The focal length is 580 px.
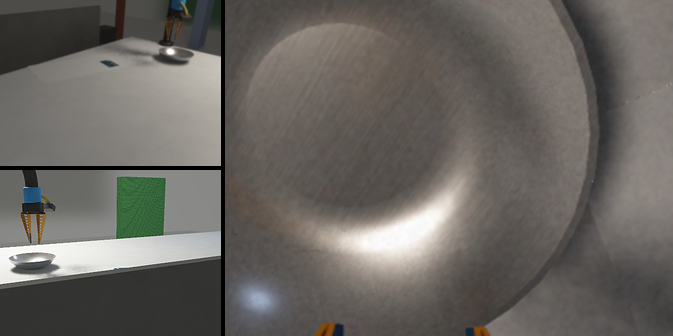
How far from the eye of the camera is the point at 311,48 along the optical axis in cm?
20.7

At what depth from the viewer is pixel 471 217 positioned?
0.23 metres

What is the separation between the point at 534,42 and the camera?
0.609 feet

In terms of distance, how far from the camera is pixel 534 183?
211 millimetres

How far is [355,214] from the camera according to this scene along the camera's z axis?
0.24 meters

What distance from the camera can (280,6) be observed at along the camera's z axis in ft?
0.65

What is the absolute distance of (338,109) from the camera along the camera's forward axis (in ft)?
0.71

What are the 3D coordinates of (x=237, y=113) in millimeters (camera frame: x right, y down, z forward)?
(-81, -21, 216)

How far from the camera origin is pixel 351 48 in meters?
0.21

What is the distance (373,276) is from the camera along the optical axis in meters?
0.24

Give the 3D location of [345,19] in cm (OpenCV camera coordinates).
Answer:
(-3.7, -5.3, 20.2)
